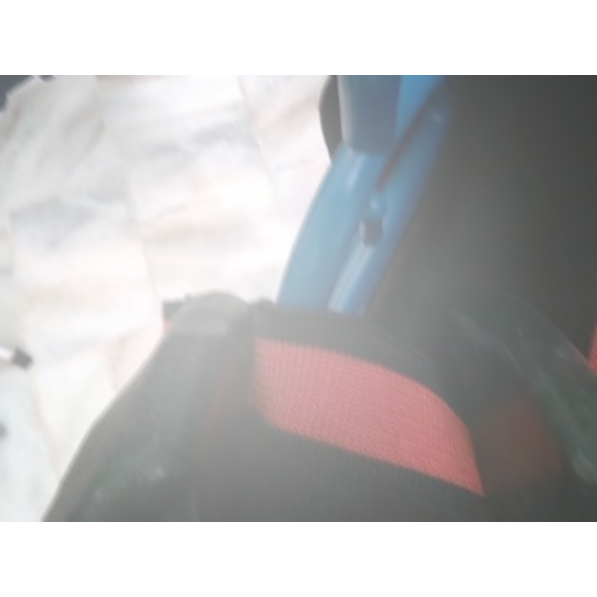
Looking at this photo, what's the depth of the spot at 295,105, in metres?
1.016 m
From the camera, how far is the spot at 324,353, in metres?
0.077 m
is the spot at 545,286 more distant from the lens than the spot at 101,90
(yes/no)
no
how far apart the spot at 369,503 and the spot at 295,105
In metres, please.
1.030 m
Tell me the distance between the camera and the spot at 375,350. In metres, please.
0.078 m
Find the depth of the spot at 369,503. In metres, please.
0.075 m
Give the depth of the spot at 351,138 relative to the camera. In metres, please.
0.080 m
